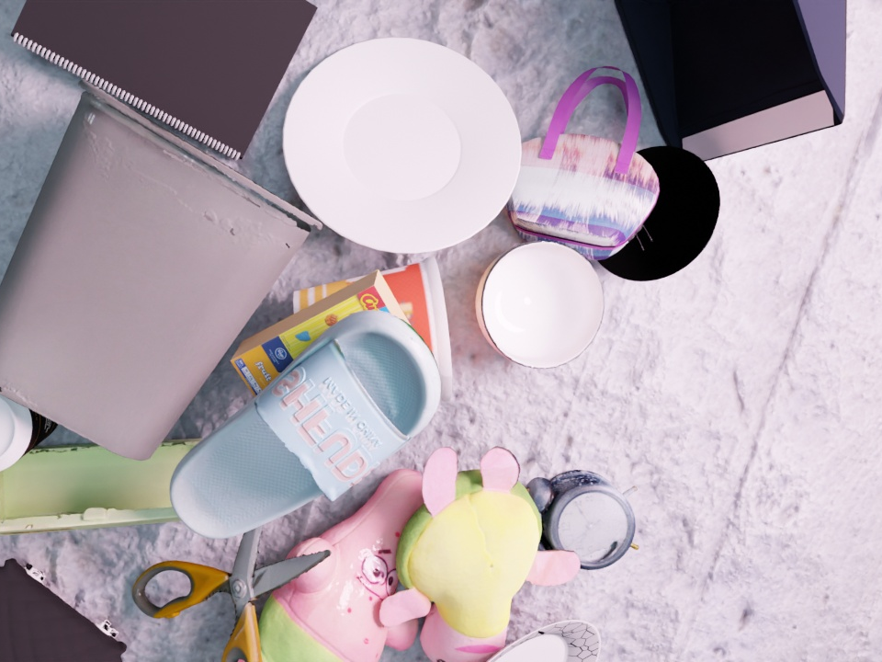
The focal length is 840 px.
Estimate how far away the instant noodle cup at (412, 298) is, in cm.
72.4
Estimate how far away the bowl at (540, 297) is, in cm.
76.6
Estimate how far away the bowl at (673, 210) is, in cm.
77.2
